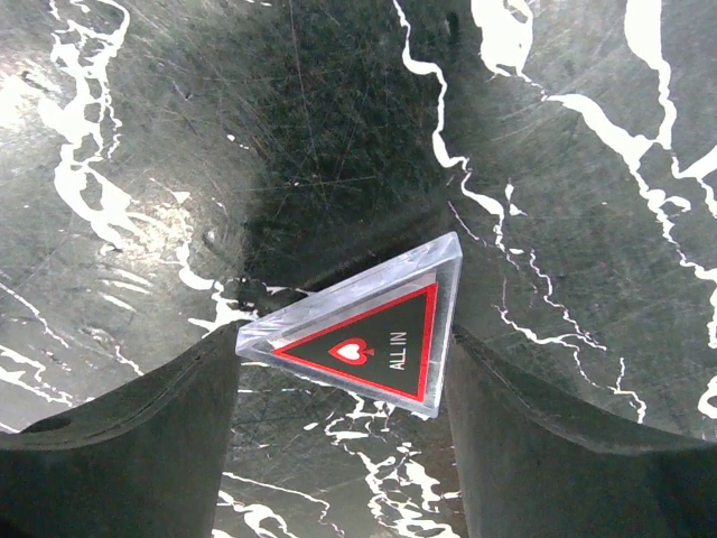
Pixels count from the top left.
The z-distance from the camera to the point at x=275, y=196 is 125 mm.
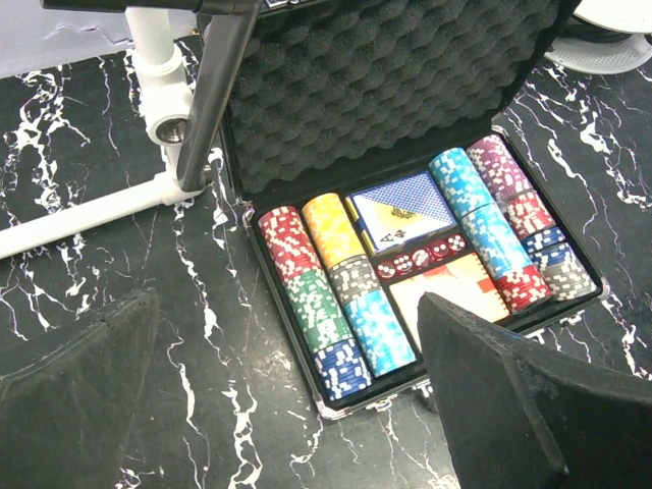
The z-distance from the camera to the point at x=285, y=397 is 394 mm.
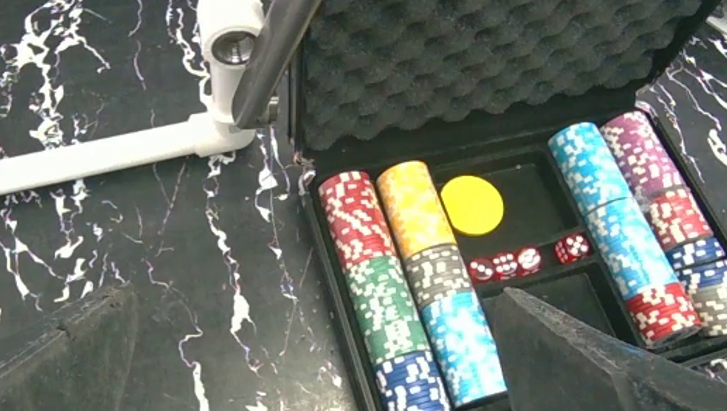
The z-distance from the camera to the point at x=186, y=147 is 461 mm.
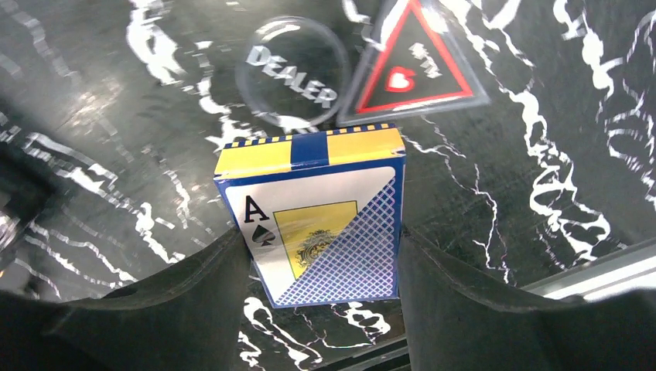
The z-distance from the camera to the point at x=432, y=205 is 201 mm.
